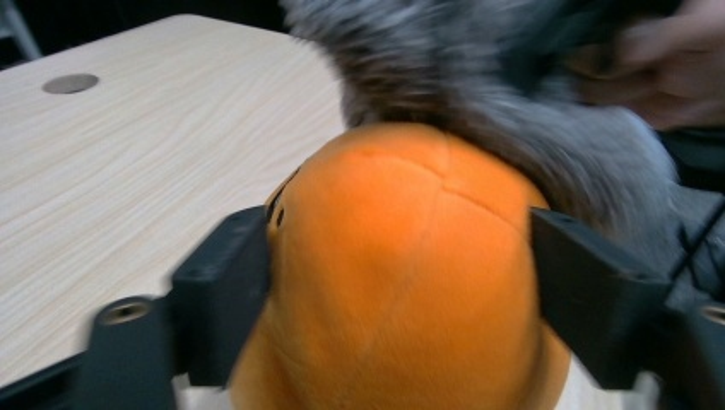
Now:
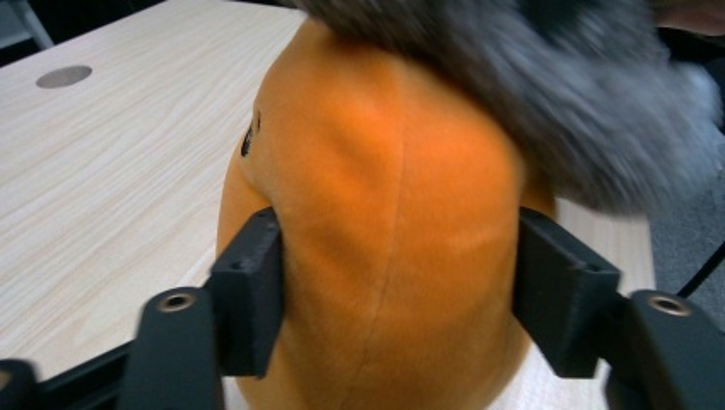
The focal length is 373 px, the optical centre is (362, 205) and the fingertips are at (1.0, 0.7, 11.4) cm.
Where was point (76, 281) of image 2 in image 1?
[92, 281]
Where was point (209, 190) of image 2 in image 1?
[220, 202]
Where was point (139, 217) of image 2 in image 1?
[153, 224]
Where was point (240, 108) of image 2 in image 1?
[247, 125]
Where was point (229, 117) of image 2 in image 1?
[238, 133]
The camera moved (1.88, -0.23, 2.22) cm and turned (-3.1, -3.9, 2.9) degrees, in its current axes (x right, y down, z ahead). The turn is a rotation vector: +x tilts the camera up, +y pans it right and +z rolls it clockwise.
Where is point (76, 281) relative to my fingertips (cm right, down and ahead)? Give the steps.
In image 1: (92, 281)
Lens distortion: small
Without the rotation = (92, 281) rotated by (3.1, 3.9, -2.9) degrees = (135, 269)
Disparity in x = 135 - 76 = 59 px
Pixels from centre = 135 - 362 = -227 px
Depth = (focal length * move right - pixels from centre * move ahead) / disparity = (373 * 1.88 - (-227) * 2.22) / 59 = (701.24 - (-503.94)) / 59 = 1205.18 / 59 = 20.4 cm
Right of the camera ≈ -15.9 cm
Down from the camera ≈ 4.2 cm
From the fingertips = (right, down, depth) - fingertips = (-15.9, 4.2, 20.4) - (1.0, 0.7, 11.4) = (-16.9, 3.5, 9.0) cm
Between the fingers? no
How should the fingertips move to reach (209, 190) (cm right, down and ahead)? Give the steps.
In image 1: (220, 202)
Lens distortion: small
Without the rotation = (220, 202) rotated by (3.1, 3.9, -2.9) degrees = (248, 188)
Disparity in x = 248 - 209 = 39 px
Pixels from centre = 248 - 362 = -114 px
Depth = (focal length * move right - pixels from centre * move ahead) / disparity = (373 * 1.88 - (-114) * 2.22) / 39 = (701.24 - (-253.08)) / 39 = 954.32 / 39 = 24.5 cm
Right of the camera = (x - centre x) * depth / focal length = (209 - 362) * 24.5 / 373 = -10.0 cm
Down from the camera = (y - centre y) * depth / focal length = (190 - 205) * 24.5 / 373 = -1.0 cm
From the fingertips = (right, down, depth) - fingertips = (-10.0, -1.0, 24.5) - (1.0, 0.7, 11.4) = (-11.0, -1.7, 13.1) cm
Between the fingers? no
